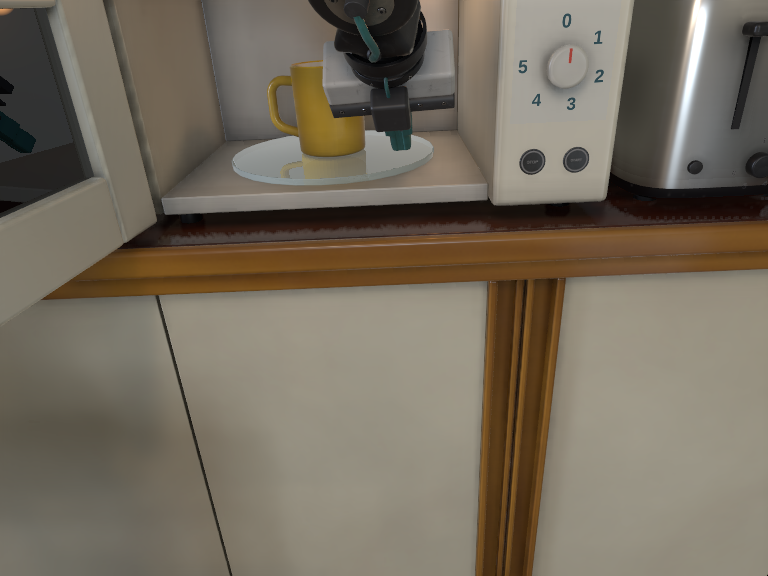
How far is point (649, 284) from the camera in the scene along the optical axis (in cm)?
54.6

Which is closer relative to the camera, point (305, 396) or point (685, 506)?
point (305, 396)

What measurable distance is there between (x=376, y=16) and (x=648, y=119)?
304mm

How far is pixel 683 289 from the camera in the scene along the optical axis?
54.9 centimetres

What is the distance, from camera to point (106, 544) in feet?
2.355

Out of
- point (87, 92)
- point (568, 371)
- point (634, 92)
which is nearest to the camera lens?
point (87, 92)

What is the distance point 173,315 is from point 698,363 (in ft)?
1.813

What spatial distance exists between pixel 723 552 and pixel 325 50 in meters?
0.784

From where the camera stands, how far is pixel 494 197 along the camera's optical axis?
52.7cm

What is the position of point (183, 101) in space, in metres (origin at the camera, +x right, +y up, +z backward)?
(-0.225, 0.210, -0.621)

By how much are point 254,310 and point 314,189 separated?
136 millimetres

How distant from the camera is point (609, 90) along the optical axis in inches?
18.93

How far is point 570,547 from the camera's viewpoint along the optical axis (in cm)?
72.2

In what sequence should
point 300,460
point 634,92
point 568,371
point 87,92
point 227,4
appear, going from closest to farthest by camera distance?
1. point 87,92
2. point 634,92
3. point 568,371
4. point 300,460
5. point 227,4

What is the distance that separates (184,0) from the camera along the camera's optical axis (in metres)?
0.638

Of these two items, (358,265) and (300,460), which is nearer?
(358,265)

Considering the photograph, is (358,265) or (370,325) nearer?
(358,265)

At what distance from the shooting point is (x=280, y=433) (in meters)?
0.633

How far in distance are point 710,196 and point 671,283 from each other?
93 millimetres

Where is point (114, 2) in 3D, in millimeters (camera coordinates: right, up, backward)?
(-230, 244, -472)

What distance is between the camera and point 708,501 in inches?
26.91

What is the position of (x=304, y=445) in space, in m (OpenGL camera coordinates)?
(-0.092, -0.183, -0.641)

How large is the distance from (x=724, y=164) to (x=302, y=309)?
43.2 centimetres
